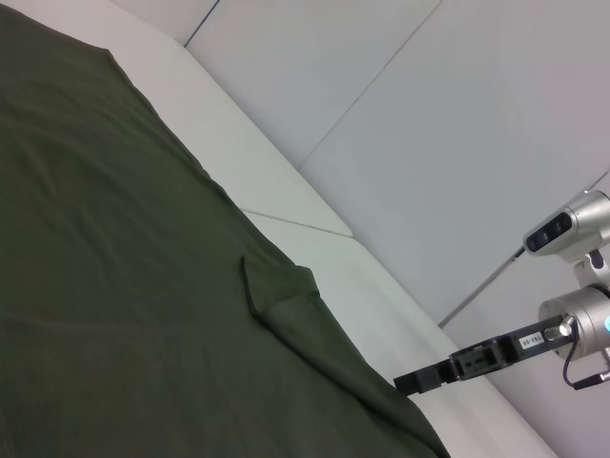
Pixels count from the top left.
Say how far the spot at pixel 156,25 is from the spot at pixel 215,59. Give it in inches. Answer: 4.8 inches
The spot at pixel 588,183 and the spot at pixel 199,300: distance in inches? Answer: 23.3 inches
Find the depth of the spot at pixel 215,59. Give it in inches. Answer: 44.0 inches
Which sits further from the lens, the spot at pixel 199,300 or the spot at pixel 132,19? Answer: the spot at pixel 132,19
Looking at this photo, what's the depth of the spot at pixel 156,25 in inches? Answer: 42.5 inches
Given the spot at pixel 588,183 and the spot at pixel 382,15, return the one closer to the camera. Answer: the spot at pixel 588,183
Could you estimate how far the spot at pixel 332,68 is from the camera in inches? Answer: 39.0 inches
